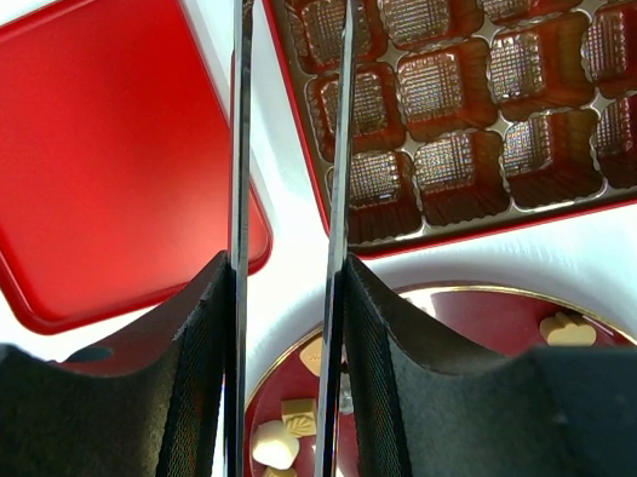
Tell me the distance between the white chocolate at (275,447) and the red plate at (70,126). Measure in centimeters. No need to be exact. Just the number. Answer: 25
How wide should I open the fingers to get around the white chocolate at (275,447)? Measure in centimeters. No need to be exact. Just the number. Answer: 3
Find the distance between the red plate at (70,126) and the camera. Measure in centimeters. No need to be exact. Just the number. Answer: 29
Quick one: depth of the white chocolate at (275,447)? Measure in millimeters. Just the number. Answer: 320
